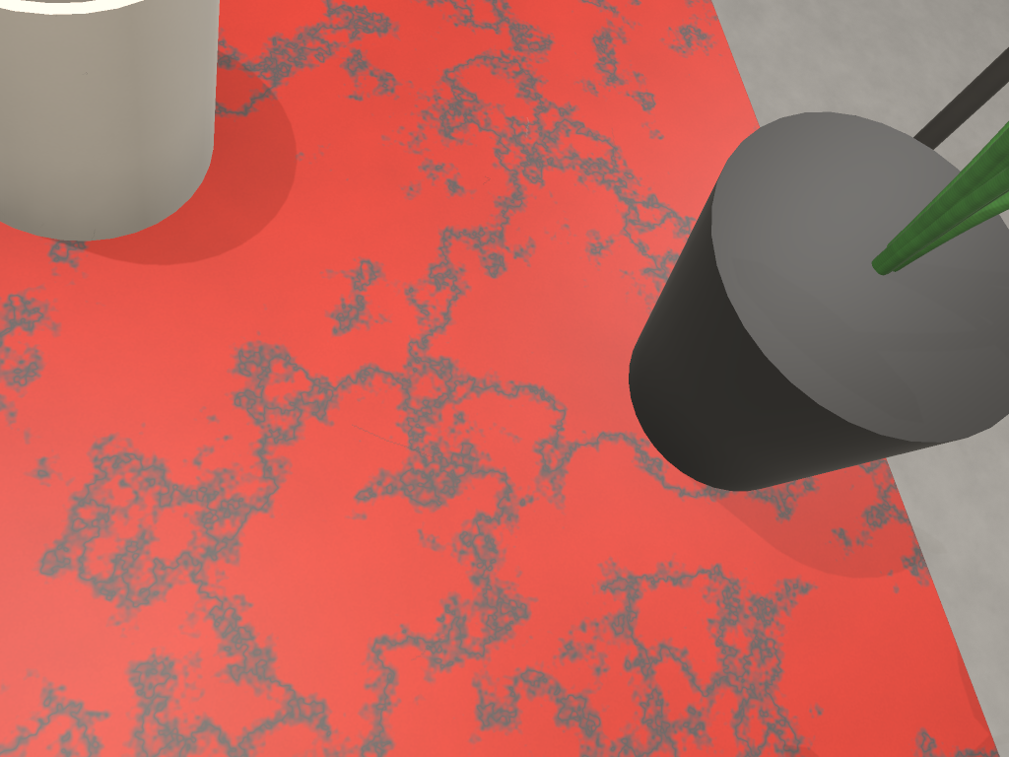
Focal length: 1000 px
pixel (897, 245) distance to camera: 24.1 centimeters.
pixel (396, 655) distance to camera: 26.3 centimeters.
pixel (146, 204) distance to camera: 28.1 centimeters.
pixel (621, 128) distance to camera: 35.9 centimeters.
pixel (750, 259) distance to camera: 24.0 centimeters.
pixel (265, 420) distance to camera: 27.8 centimeters.
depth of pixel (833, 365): 23.4 centimeters.
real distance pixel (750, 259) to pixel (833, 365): 3.2 centimeters.
